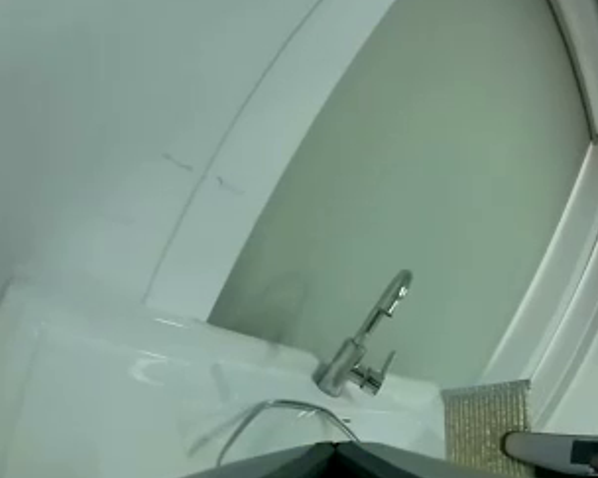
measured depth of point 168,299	0.403 m.
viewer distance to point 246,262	0.605 m.
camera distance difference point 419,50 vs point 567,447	0.555 m.
